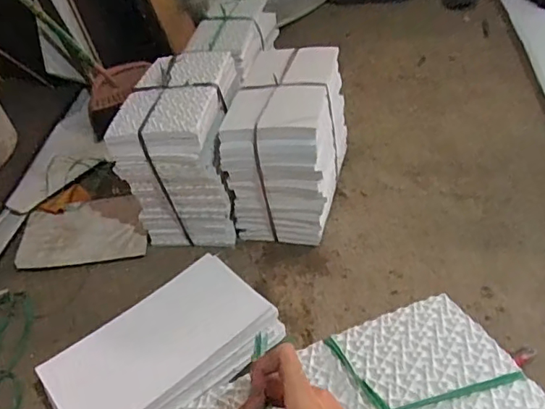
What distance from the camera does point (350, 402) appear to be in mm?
411

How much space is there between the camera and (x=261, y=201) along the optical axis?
834 millimetres

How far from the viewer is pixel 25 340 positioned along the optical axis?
30.79 inches

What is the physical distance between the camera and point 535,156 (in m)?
1.010

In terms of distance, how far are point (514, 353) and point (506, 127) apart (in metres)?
0.552

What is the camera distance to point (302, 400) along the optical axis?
0.336 m

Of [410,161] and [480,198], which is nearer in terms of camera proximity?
[480,198]

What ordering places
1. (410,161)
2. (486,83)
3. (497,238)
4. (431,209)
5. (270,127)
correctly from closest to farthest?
1. (270,127)
2. (497,238)
3. (431,209)
4. (410,161)
5. (486,83)

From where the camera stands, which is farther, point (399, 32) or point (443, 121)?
point (399, 32)

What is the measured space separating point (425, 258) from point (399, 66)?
685 millimetres

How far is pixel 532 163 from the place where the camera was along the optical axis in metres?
1.003

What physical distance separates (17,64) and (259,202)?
735 millimetres

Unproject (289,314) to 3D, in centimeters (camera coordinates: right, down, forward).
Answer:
(2.5, 16.8, 77.6)

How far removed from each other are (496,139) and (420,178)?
210mm

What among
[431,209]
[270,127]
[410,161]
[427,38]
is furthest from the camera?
[427,38]

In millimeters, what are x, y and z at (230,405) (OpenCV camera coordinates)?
(-36, 170, 432)

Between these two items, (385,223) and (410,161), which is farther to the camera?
(410,161)

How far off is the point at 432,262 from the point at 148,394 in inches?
18.57

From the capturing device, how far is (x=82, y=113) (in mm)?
1191

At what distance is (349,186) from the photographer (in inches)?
38.78

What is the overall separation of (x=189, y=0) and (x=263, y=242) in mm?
805

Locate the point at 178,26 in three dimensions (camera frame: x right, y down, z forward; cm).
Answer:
(-24.6, -46.5, 132.8)

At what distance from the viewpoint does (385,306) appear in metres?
0.763
